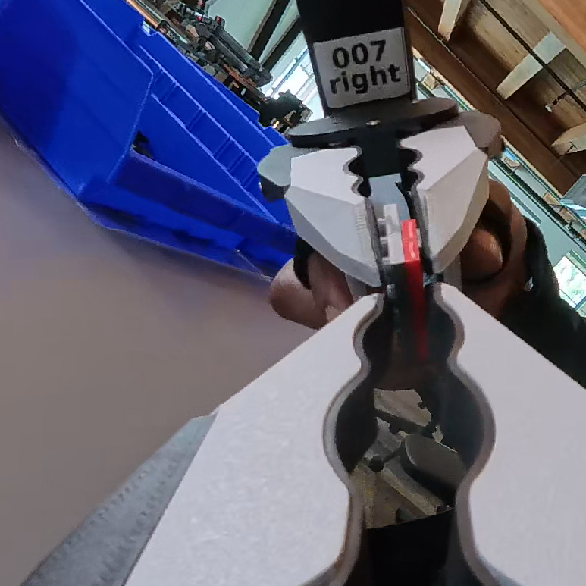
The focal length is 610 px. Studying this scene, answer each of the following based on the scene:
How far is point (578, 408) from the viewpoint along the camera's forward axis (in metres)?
0.087

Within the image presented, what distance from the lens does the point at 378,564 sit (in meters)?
0.340

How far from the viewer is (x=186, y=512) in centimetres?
8.0

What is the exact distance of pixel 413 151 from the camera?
21.3 centimetres

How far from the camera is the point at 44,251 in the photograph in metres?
0.373

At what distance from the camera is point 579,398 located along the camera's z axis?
0.089 m
